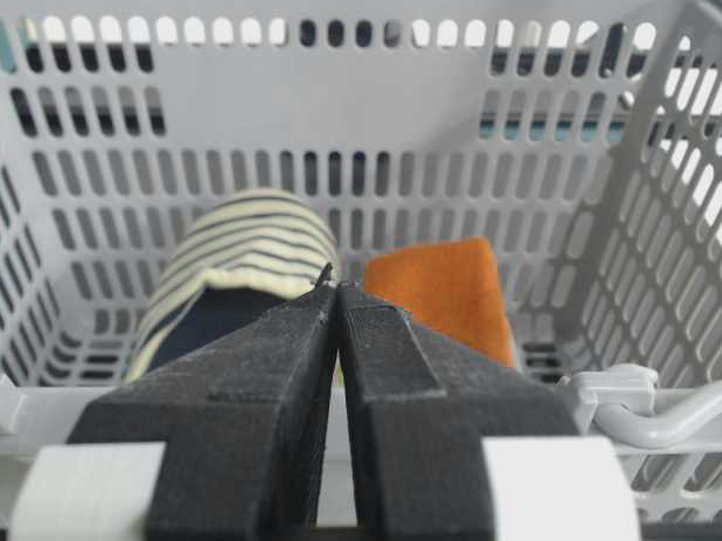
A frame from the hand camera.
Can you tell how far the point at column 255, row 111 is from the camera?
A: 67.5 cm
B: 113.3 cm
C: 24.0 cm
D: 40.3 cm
D
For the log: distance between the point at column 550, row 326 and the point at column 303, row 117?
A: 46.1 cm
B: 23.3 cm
B
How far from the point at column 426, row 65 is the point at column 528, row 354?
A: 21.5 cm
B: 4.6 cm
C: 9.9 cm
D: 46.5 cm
A
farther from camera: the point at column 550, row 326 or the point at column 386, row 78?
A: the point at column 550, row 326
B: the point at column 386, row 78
A
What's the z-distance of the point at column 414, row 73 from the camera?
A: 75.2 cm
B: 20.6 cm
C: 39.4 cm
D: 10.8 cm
C
